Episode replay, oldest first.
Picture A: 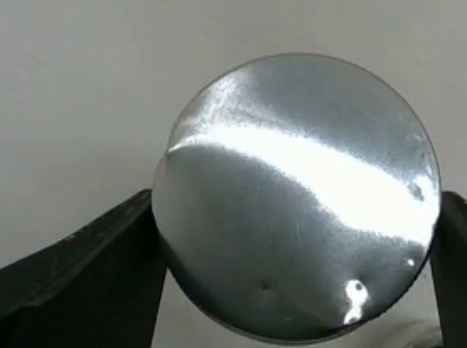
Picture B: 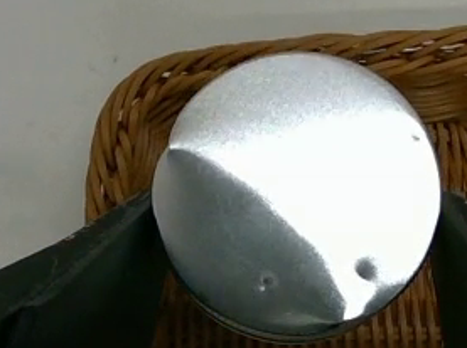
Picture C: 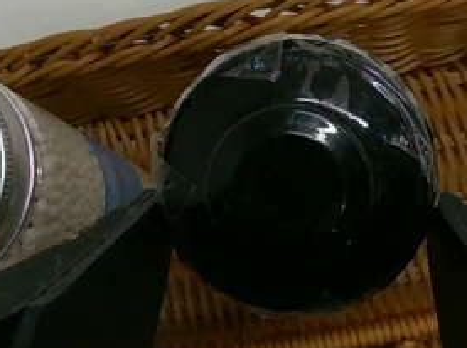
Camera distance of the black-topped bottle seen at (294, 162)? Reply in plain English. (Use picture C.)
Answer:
The z-distance from the camera to the black-topped bottle seen at (294, 162) is 11.6 cm.
